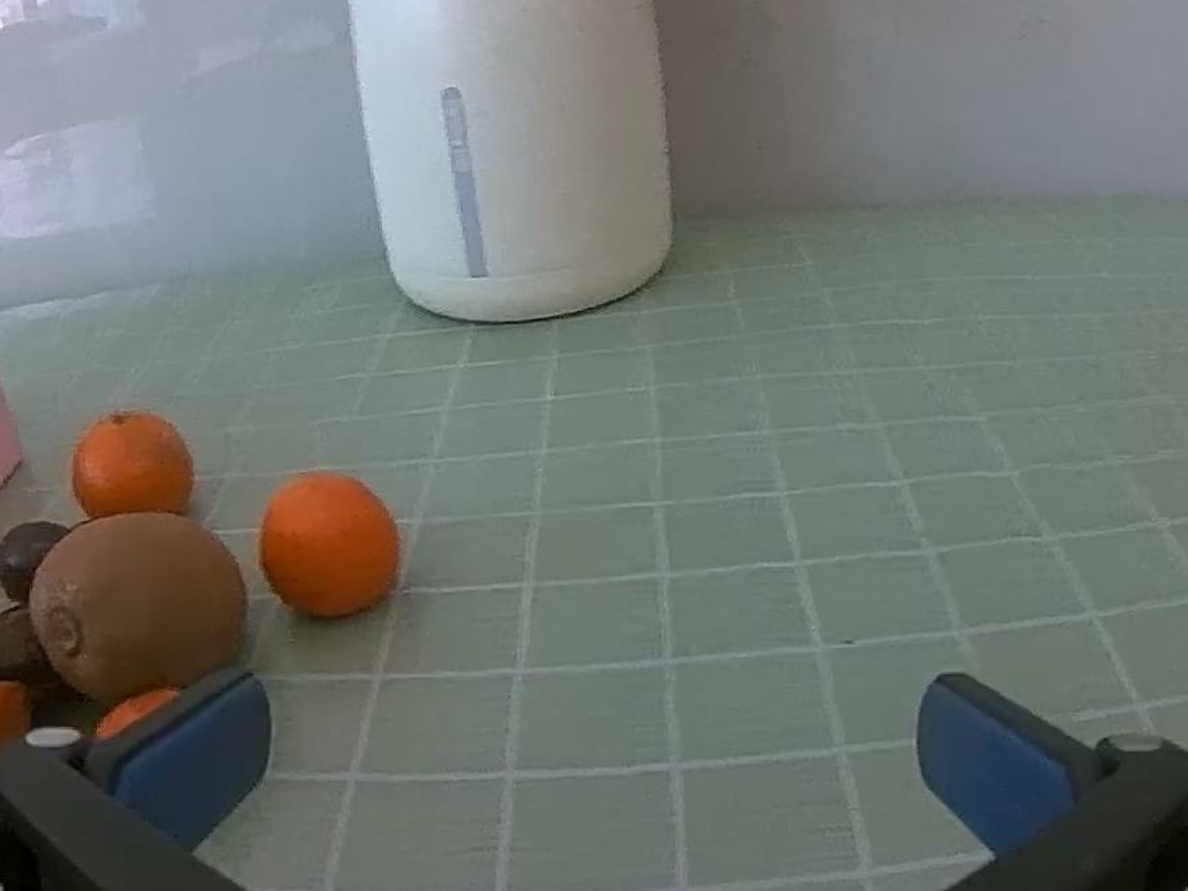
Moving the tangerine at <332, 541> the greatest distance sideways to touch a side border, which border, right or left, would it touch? right
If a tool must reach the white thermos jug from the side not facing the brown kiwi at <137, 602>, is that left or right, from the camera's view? right
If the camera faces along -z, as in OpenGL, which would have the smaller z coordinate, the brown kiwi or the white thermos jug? the white thermos jug
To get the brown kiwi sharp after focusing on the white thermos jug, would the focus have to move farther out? no
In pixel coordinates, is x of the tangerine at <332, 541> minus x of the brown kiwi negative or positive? positive
